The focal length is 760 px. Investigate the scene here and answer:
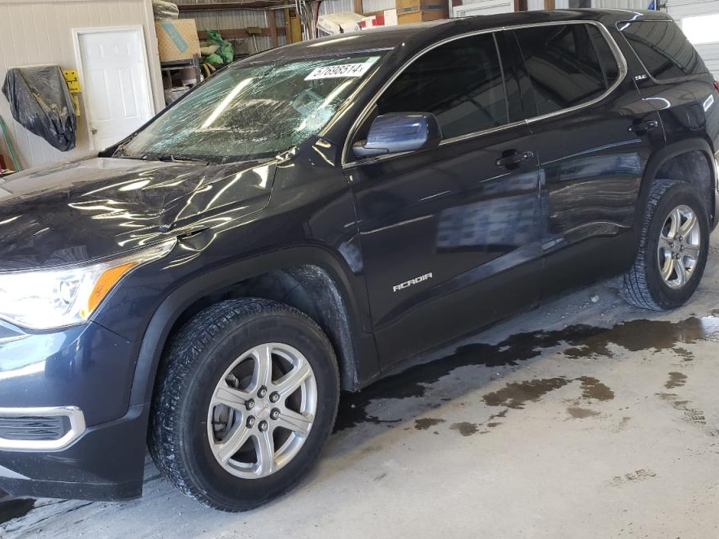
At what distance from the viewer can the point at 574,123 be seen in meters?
3.44

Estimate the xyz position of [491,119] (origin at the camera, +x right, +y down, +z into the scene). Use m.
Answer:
(0.54, -0.62, 3.15)

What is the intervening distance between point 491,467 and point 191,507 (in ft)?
3.44

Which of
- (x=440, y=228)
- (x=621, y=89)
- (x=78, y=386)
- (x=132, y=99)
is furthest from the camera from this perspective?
(x=132, y=99)

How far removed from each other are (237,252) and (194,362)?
0.36 metres

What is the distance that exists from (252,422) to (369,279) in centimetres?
64

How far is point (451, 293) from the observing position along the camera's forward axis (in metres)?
2.99

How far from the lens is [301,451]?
8.53 feet

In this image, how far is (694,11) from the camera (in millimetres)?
10063

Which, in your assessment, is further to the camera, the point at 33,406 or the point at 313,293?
the point at 313,293

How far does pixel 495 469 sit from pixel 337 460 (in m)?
0.57

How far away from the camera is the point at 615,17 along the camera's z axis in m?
3.88

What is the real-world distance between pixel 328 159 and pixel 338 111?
24 centimetres

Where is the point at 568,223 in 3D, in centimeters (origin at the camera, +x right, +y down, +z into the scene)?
(91, -20, 342)

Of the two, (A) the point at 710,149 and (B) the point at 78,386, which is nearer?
(B) the point at 78,386

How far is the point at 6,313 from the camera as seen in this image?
6.82 ft

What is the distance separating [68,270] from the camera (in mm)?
2066

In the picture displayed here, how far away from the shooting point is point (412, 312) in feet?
9.39

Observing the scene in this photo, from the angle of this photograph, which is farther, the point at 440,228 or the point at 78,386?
the point at 440,228

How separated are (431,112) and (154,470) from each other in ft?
5.73

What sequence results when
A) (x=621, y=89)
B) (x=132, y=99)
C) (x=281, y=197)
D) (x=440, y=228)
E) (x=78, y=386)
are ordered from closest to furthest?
(x=78, y=386) < (x=281, y=197) < (x=440, y=228) < (x=621, y=89) < (x=132, y=99)

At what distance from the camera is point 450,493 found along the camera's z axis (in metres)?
2.60

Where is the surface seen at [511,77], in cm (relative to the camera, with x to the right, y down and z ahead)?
(64, -82, 328)
